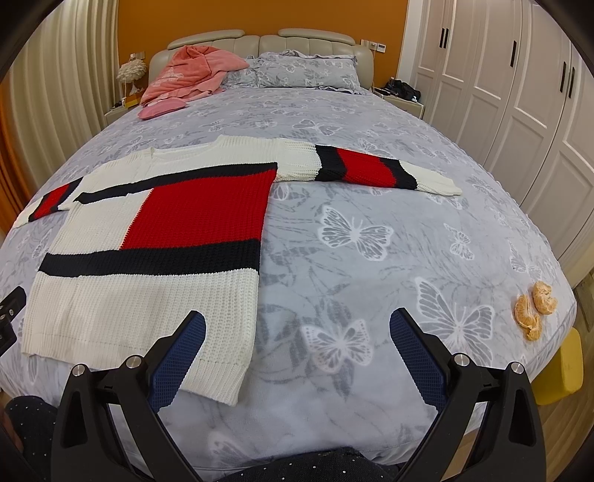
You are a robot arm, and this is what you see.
### Depth-wise, the spot at pixel (x=397, y=233) or the spot at pixel (x=340, y=292): which comes first?
The spot at pixel (x=340, y=292).

### Depth-wise, the spot at pixel (x=201, y=205) or the spot at pixel (x=430, y=270): which comes first?
The spot at pixel (x=430, y=270).

### Depth-wise, the spot at pixel (x=131, y=294) or the spot at pixel (x=264, y=118): which comes first?
The spot at pixel (x=131, y=294).

### Estimate the camera's range to the spot at pixel (x=201, y=91).
39.1in.

### How far is the spot at pixel (x=131, y=294) to the spot at pixel (x=397, y=233)?
15.1in.

### In the actual world, the spot at pixel (x=201, y=205) is how far from the spot at pixel (x=264, y=118)?
19.8in.

### Estimate how far the spot at pixel (x=201, y=91) lies from the spot at pixel (x=340, y=292) in the physical scene.
52.9in.

